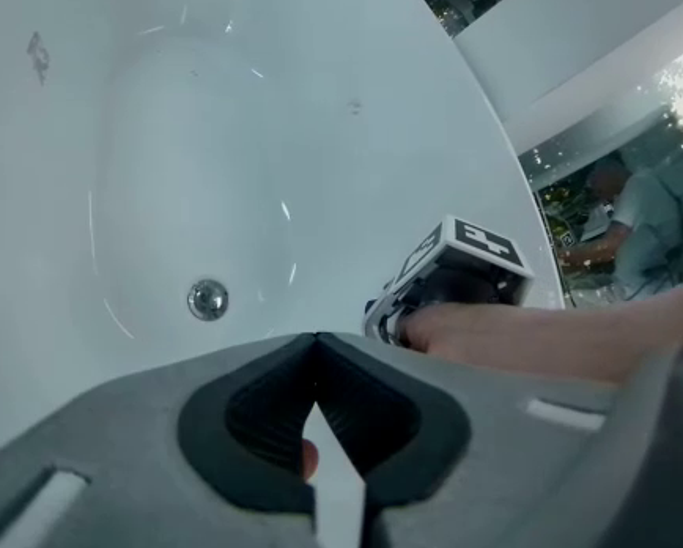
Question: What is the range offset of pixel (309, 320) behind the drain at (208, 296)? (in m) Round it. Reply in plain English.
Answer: Pixel (309, 320) sits 0.06 metres further back.

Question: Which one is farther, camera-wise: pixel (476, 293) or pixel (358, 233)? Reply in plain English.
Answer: Pixel (358, 233) is farther.

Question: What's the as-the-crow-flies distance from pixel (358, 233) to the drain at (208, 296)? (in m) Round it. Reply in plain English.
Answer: ~0.28 metres

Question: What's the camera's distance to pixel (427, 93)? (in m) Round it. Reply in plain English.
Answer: 0.31 metres or so.

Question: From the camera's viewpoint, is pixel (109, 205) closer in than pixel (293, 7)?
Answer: Yes.

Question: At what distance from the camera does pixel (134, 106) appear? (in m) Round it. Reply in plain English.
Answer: Pixel (134, 106) sits about 0.30 metres away.

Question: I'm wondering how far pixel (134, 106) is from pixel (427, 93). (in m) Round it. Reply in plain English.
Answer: It's about 0.58 metres.

